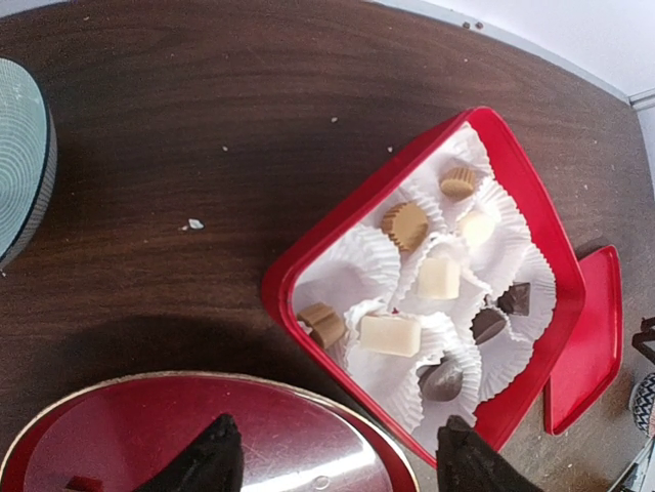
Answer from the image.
Depth of the cream bar at column 389, row 332 from the viewer? Use inches. Tell me briefly.
=> I'd say 7.7 in.
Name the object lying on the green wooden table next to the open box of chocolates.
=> The table is dark brown, not green; a red lid lies there.
Find the depth of the packed chocolates at column 440, row 278. Use inches. Tell me briefly.
=> Somewhere near 8.3 in.
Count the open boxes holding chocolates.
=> There is one open box holding chocolates.
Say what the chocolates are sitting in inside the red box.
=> White paper liners
Give me the direct distance from the cream bar at column 389, row 332 to the red box at column 358, row 205. Use inches. Tell me briefly.
=> It comes to 3.0 in.
How much more depth does point column 317, row 83 have than the red box at column 358, row 205? Use inches. Tell me briefly.
=> The gap is 1.9 in.
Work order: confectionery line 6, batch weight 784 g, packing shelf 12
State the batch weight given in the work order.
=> The batch weight is 784 g.
